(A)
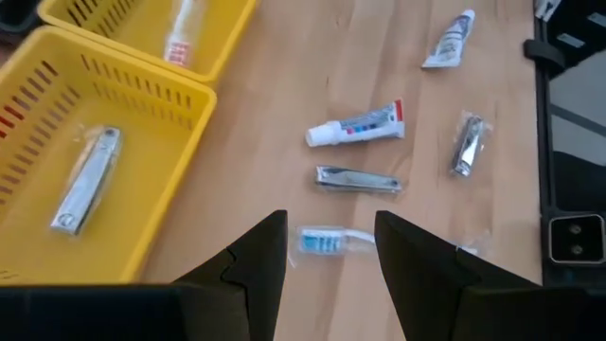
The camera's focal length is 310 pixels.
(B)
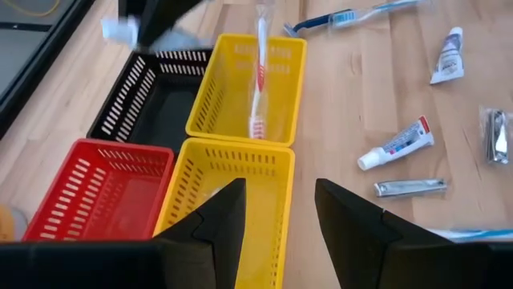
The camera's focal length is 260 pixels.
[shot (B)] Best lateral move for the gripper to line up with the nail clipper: right.
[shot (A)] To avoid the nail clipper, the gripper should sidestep right.
